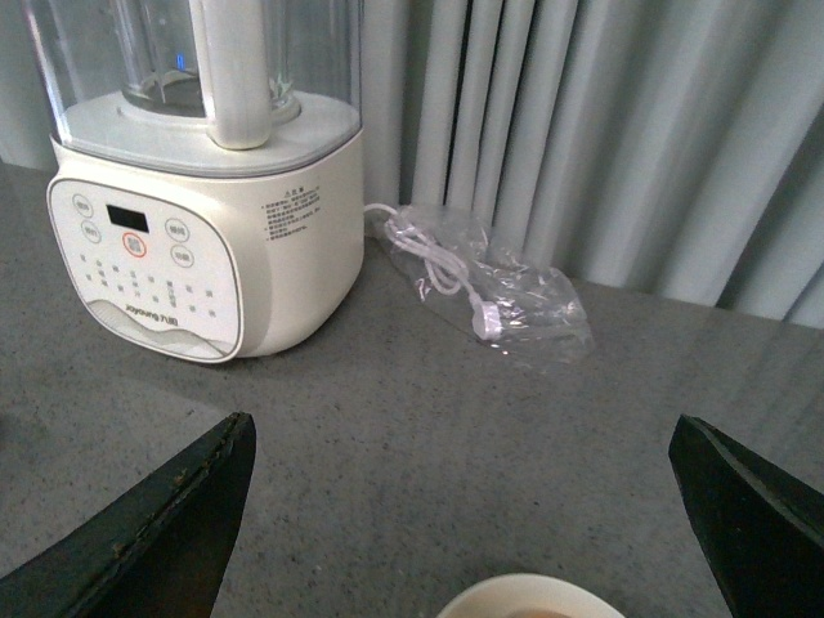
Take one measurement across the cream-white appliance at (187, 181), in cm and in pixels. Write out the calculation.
Actual span ≈ 21.6 cm
Opposite edges: (52, 181), (361, 181)
Span in the image = 361 − 52 = 309 px
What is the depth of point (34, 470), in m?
0.33
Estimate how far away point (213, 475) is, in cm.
8.1
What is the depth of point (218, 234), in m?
0.32
